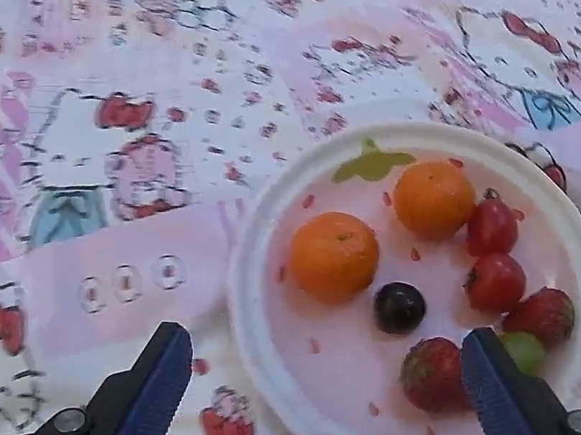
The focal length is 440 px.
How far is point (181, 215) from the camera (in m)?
0.227
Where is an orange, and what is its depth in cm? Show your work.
Pixel: (335, 246)
Opposite edges: (322, 301), (344, 213)
Apparent size = sqrt((344 - 322)^2 + (301 - 213)^2) = 91 px
Physical size: about 4.3 cm
Distance from the camera = focal length * physical size / apparent size = 440 * 4.3 / 91 = 20.8 cm
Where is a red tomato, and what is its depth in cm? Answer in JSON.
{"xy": [495, 282], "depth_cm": 20.9}
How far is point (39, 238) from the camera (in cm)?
21.1
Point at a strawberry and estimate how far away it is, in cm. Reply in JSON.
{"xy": [543, 314], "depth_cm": 19.8}
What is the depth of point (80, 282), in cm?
20.5
